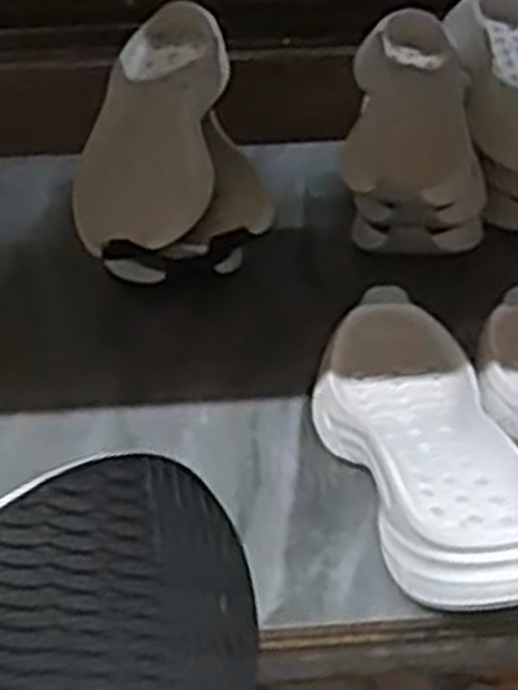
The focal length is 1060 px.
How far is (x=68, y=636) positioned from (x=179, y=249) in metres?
0.52

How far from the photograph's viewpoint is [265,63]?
5.356ft

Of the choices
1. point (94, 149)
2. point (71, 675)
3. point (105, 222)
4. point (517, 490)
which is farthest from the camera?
point (94, 149)

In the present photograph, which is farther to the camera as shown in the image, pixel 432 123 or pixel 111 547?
pixel 432 123

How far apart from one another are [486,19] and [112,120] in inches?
14.38

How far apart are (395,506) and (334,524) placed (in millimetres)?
43

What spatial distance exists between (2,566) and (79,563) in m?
0.02

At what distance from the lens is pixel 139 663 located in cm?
30.1

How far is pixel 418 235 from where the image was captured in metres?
0.84

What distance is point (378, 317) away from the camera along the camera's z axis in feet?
2.44

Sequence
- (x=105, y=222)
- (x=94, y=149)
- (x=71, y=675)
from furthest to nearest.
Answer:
(x=94, y=149), (x=105, y=222), (x=71, y=675)

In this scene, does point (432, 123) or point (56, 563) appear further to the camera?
point (432, 123)

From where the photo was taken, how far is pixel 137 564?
30.8cm

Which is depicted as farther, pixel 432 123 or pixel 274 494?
pixel 432 123

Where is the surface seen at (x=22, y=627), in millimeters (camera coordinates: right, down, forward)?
(-61, 73, 281)

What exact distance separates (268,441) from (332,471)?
48mm

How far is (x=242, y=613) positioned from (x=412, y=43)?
0.71 meters

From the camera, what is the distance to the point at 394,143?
2.741ft

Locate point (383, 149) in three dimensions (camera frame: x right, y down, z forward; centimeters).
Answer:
(9.8, -15.4, 83.1)

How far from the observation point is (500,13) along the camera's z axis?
3.227 ft

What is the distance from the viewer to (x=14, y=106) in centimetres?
182.2

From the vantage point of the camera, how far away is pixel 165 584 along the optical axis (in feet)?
1.03

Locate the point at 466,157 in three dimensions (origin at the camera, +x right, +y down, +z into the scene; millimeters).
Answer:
(167, -152, 854)
